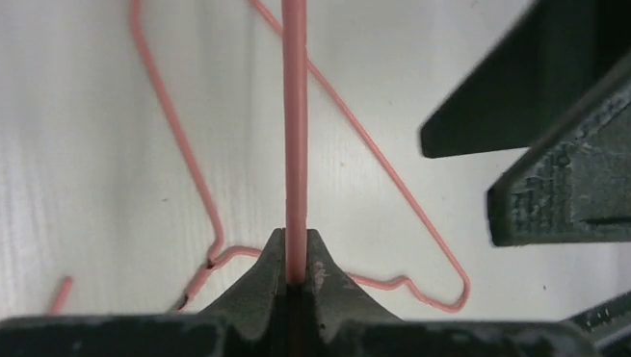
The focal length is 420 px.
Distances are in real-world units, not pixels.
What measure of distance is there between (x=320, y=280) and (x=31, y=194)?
172 mm

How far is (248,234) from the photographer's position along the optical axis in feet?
0.835

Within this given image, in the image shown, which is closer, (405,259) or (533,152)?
(533,152)

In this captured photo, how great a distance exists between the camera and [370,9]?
29.1 centimetres

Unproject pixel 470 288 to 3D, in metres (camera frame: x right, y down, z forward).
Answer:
(0.134, 0.095, 0.363)

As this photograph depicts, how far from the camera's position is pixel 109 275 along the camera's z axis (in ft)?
0.708

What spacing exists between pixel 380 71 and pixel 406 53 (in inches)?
1.12

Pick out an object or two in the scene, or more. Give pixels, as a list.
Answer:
- pink hanger (295, 97)

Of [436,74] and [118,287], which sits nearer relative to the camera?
[118,287]

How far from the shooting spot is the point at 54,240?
0.202 metres

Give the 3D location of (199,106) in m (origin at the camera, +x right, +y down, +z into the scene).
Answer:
(-0.066, -0.041, 0.235)

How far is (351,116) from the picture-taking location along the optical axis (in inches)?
11.26

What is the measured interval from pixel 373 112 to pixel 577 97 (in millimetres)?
154

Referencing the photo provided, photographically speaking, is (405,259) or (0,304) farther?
(405,259)

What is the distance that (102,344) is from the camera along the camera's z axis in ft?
0.104

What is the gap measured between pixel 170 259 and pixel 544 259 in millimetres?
362

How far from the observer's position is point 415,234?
0.325m

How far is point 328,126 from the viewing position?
0.279 m
